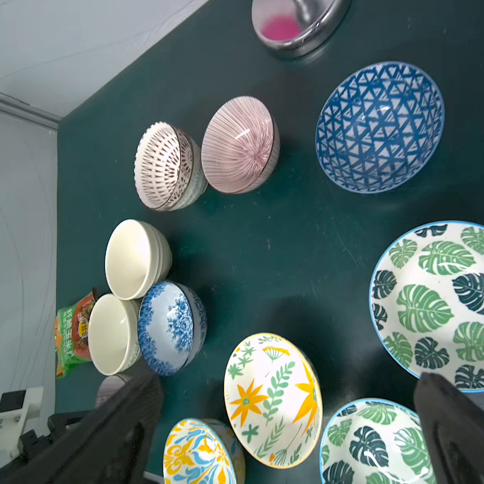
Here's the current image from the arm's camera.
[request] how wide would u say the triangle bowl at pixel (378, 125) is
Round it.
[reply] about 12cm
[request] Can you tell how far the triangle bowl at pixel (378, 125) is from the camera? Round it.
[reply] about 29cm
